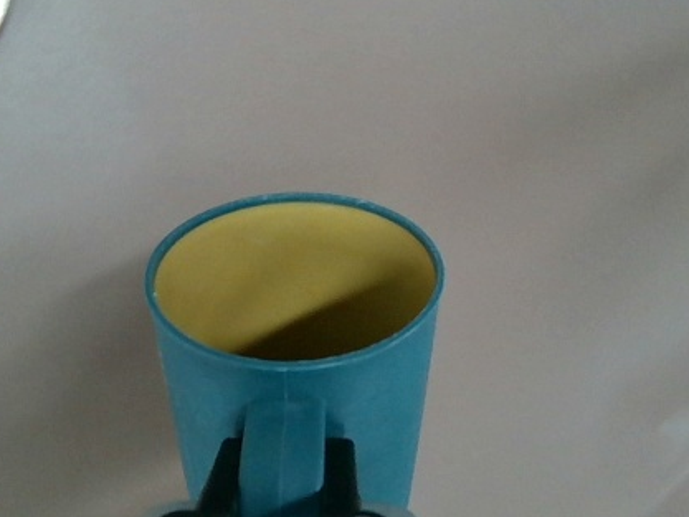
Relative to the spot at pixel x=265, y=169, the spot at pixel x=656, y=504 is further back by two hundred fifty-one millimetres.
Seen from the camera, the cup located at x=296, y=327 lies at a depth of two hundred ten millimetres.
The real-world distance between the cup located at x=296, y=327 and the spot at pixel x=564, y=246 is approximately four hundred ten millimetres.
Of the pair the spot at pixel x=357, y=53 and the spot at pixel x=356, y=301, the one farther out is the spot at pixel x=357, y=53.
